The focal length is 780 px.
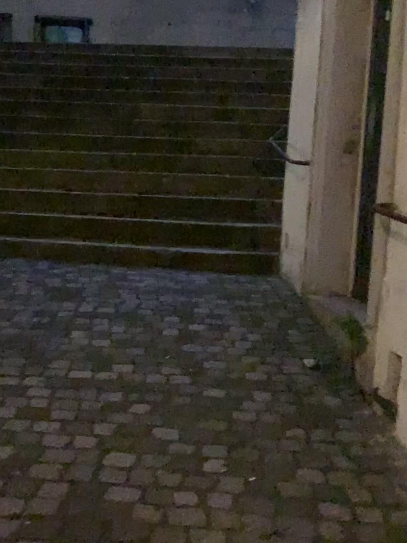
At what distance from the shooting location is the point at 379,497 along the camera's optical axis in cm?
234

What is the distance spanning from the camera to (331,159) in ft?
13.8

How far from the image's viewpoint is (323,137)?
4219 mm

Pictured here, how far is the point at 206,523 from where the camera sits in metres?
2.12

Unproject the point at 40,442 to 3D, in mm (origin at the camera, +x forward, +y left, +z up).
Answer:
(2549, 540, -568)

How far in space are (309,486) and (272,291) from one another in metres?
2.22

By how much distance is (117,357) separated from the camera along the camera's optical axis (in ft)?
11.1

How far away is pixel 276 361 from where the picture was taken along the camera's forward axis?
3463 mm

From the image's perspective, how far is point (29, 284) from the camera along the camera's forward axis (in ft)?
14.8

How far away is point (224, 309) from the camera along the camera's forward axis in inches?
164

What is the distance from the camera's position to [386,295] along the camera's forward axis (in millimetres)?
2967

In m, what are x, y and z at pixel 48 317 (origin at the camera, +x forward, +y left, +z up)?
(3.89, 0.78, -0.23)

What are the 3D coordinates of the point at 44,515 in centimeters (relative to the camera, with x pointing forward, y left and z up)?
(210, 44, -67)
